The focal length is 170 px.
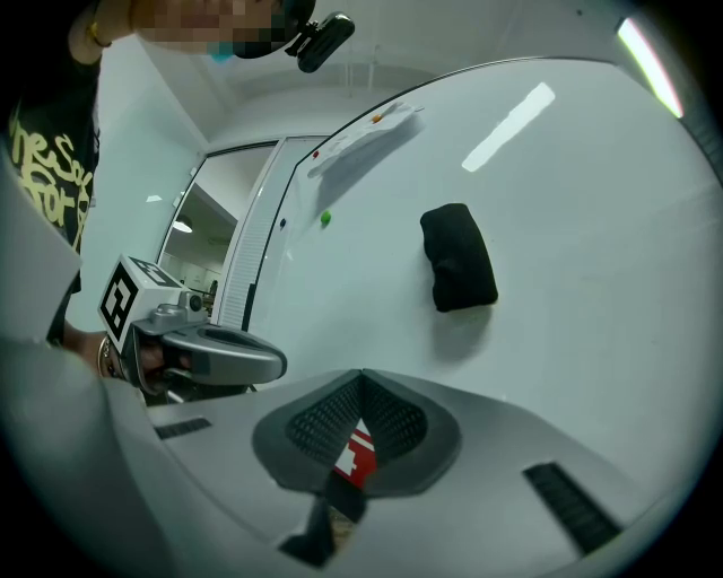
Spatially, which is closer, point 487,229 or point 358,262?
point 487,229

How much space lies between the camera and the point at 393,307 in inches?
7.49

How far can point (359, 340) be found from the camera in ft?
0.675

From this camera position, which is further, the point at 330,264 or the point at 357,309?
the point at 330,264

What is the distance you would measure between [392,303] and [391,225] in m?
0.107

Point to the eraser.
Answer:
(458,259)

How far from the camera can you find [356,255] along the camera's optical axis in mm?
250

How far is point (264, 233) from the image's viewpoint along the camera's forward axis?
72.1cm

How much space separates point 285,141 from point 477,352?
4.539 ft

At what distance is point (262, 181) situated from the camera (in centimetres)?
81.3

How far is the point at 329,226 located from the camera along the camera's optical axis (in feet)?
1.056

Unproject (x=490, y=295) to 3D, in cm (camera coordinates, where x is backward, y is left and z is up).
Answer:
(-11.9, -10.5, -0.7)

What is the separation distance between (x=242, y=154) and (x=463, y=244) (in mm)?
1564

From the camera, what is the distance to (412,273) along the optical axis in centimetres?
18.7

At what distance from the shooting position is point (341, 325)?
23.2 centimetres

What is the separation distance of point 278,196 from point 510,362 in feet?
3.268

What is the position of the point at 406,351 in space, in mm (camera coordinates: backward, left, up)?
(-167, -46, -67)

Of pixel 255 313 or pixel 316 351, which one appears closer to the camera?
pixel 316 351
